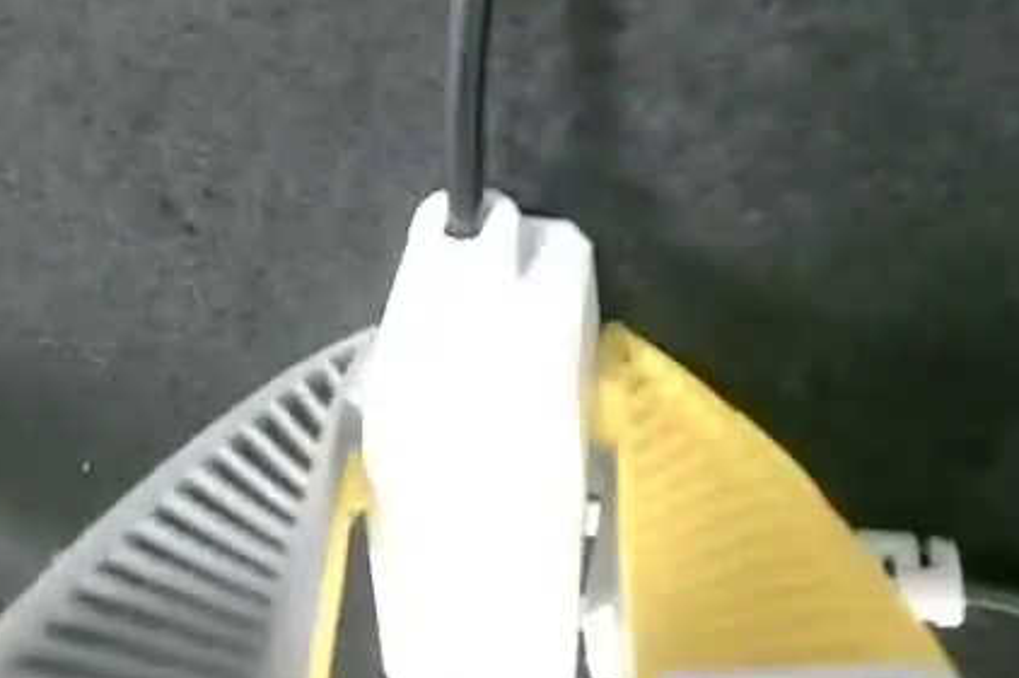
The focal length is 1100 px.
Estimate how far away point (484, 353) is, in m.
0.106
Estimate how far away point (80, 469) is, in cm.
19.8
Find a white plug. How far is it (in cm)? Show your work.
Position in the image: (479, 365)
Edges: (364, 442), (586, 456)
Apparent size = sqrt((586 - 364)^2 + (456 - 442)^2) = 222 px
Real size: about 2.2 cm
Depth = focal length * real size / apparent size = 1100 * 2.2 / 222 = 10.9 cm
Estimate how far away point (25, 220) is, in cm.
16.0
